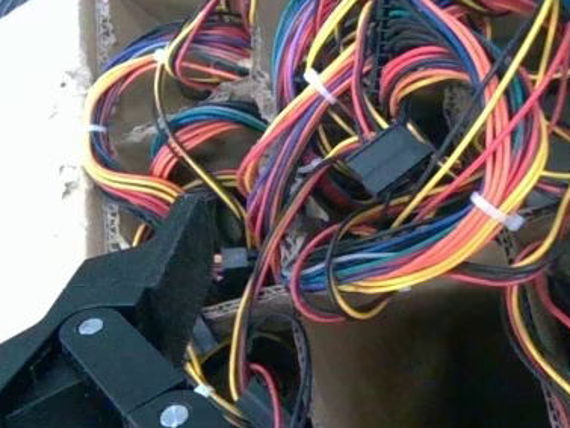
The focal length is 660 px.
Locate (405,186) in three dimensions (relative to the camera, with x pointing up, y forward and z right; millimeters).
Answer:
(9, 206, 39)

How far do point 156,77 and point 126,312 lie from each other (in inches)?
7.46

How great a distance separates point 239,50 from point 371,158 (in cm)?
11.7

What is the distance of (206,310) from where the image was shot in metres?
0.278

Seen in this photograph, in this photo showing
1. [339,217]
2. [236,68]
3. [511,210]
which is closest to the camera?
[511,210]

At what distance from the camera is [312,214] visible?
261mm

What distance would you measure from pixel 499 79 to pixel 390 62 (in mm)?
42

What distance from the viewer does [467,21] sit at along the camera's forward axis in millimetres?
238

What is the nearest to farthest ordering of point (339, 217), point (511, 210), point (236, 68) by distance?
point (511, 210) < point (339, 217) < point (236, 68)

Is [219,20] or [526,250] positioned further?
[219,20]

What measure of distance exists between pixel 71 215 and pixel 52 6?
0.121m

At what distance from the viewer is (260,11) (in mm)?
299

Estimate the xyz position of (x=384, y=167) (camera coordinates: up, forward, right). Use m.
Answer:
(0.015, 0.205, 0.032)

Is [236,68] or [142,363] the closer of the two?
[142,363]

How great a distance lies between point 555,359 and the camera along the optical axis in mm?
203

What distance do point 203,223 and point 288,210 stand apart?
0.102 metres

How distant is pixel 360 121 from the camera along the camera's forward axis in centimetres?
22.2

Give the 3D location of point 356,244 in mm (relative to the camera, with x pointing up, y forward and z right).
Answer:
(-9, 209, 23)

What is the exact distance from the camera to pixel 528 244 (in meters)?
0.193

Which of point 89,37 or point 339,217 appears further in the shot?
point 89,37

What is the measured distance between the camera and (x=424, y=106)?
0.218 meters

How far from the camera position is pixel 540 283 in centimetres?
19.5

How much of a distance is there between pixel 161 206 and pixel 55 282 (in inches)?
2.18
